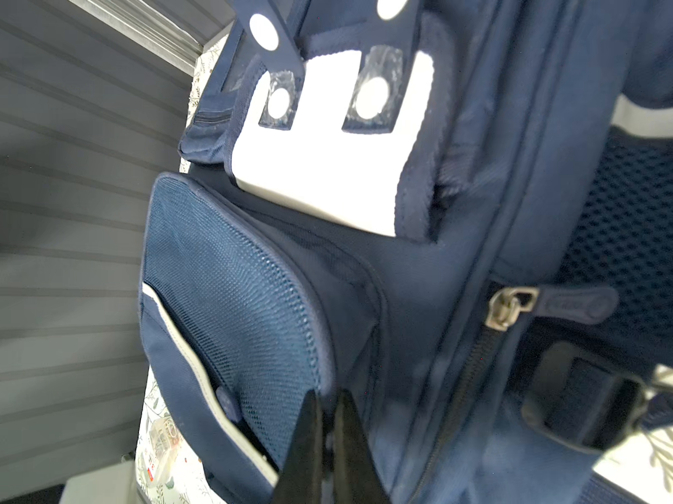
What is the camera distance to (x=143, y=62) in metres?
0.507

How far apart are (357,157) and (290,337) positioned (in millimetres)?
68

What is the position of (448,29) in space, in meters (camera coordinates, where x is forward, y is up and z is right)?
(0.092, 0.068, 0.036)

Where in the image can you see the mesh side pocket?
(239, 313)

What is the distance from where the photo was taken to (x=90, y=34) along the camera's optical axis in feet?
1.468

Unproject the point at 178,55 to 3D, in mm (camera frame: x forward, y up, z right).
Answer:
(542, 363, -312)

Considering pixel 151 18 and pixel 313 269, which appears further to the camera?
pixel 151 18

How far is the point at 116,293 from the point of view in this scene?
0.484m

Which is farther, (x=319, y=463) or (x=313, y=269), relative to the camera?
(x=313, y=269)

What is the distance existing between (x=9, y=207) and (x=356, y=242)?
21.02 inches

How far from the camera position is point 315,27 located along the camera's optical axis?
15.2cm

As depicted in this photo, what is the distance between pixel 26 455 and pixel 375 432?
59.1cm

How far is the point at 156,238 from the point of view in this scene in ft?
0.608

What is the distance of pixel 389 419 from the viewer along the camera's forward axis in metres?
0.117

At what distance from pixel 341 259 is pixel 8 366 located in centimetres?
55.7

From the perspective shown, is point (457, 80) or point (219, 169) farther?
point (219, 169)

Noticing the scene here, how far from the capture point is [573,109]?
8.6cm

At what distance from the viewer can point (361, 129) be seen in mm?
109
